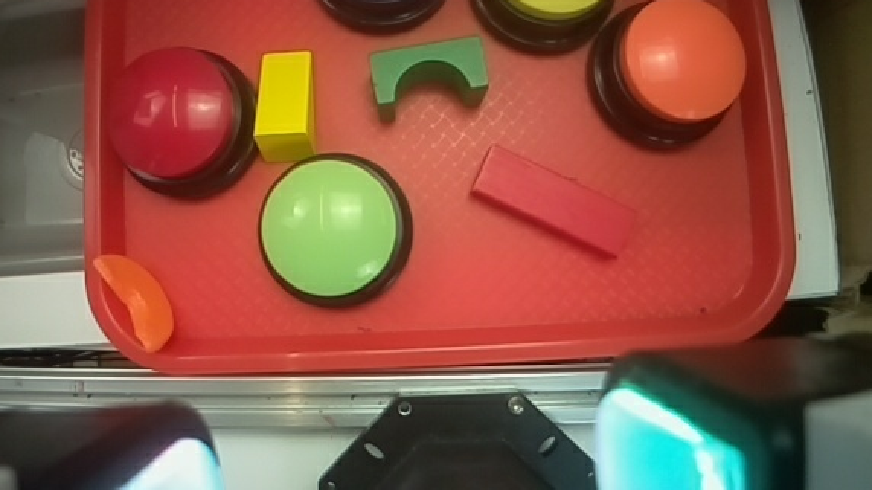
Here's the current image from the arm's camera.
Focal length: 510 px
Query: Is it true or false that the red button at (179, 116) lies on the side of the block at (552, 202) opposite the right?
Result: True.
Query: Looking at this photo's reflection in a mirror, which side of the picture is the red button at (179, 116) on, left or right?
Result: Right.
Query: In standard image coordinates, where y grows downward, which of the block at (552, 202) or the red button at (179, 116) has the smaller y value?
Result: The red button.
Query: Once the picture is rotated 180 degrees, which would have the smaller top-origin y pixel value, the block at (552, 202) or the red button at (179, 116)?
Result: The block.
